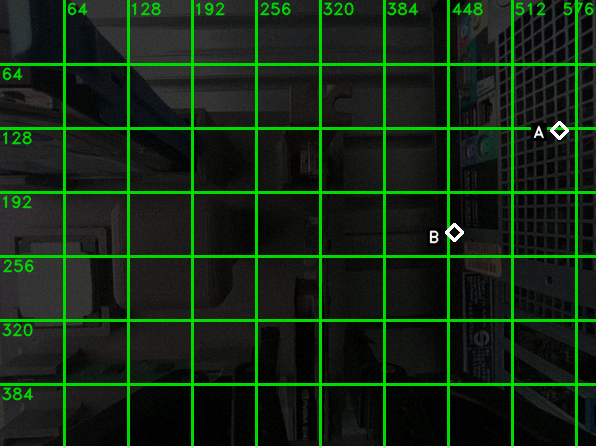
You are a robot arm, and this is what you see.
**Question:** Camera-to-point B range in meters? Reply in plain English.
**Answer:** The range from the camera to point B is 0.226 m.

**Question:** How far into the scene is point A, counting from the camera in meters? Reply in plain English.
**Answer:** Point A is at a depth of 0.145 m.

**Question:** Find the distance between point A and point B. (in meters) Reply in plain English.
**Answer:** The distance from point A to point B is 0.091 m.

